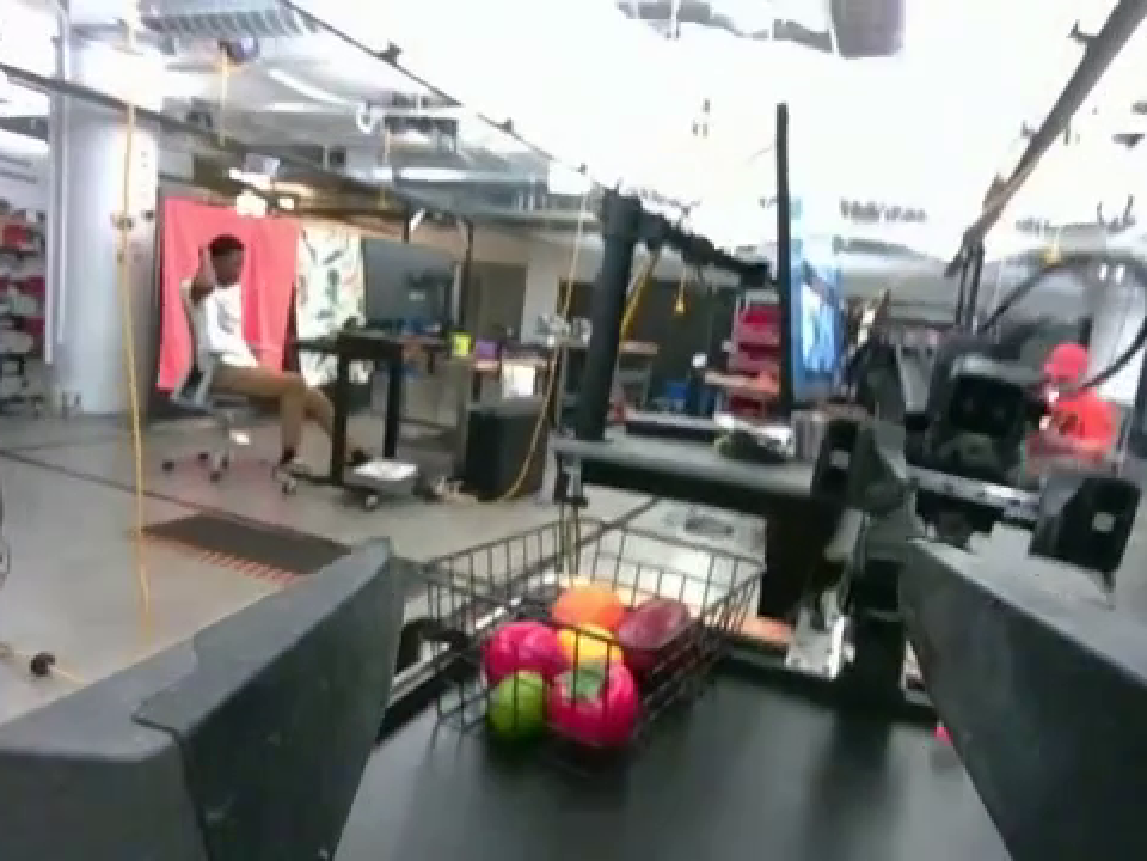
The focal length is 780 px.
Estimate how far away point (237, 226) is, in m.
5.21
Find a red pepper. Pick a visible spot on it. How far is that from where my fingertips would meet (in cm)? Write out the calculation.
Where the fingertips would meet: pixel (659, 573), depth: about 11.0 cm
Red pepper: pixel (593, 694), depth: about 58.8 cm
Ahead = object depth - fingertip depth = 58.8 - 11.0 = 47.8 cm
Right of the fingertips: about -0.5 cm
Down from the fingertips: about 17.6 cm
Total distance = sqrt(ahead^2 + right^2 + down^2) = sqrt(47.8^2 + (-0.5)^2 + 17.6^2) = 50.9 cm
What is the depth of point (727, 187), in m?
4.72
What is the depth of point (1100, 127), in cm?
434.3
